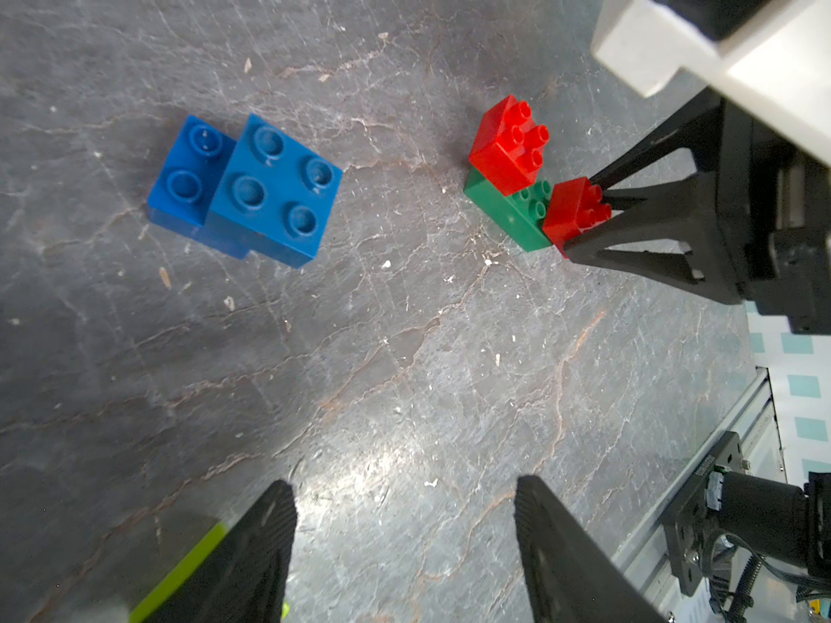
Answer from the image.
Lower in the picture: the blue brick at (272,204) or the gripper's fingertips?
the gripper's fingertips
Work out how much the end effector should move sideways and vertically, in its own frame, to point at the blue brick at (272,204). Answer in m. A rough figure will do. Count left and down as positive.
(0.04, -0.07)
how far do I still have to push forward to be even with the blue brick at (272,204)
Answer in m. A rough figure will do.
0.04
